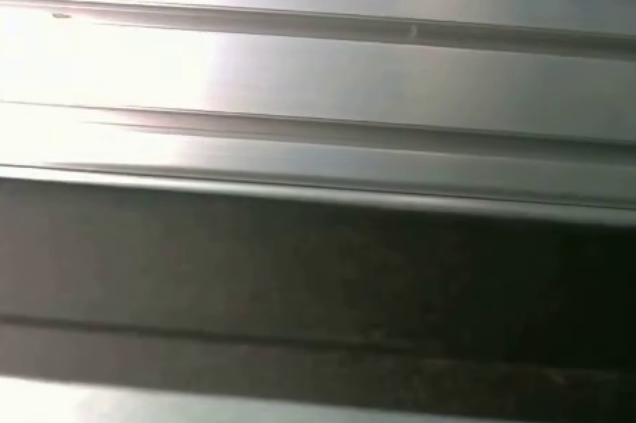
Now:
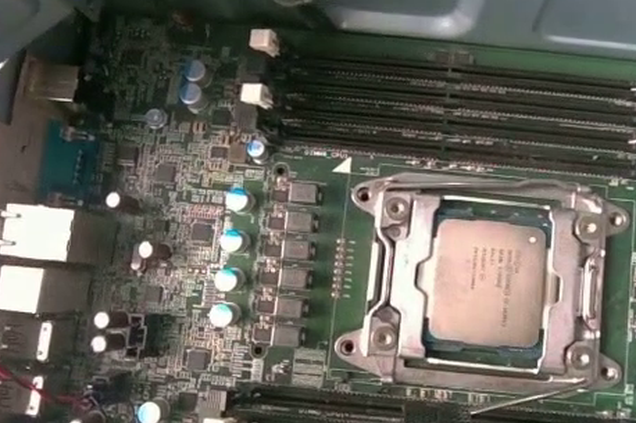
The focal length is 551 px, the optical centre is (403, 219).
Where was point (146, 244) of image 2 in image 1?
out of view
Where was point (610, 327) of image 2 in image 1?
out of view
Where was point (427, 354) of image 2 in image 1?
out of view
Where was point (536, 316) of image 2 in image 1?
out of view
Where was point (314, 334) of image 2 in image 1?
out of view
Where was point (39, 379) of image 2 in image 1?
out of view
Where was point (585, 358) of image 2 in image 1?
out of view
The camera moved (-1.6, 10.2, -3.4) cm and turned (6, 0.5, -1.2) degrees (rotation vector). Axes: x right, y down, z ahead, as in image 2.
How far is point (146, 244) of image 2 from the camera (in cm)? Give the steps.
Same point in image 1: out of view, so can't triangulate
Depth by eye ≈ 19.4 cm
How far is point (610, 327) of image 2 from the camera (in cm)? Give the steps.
Same point in image 1: out of view, so can't triangulate
Depth by eye ≈ 20.3 cm
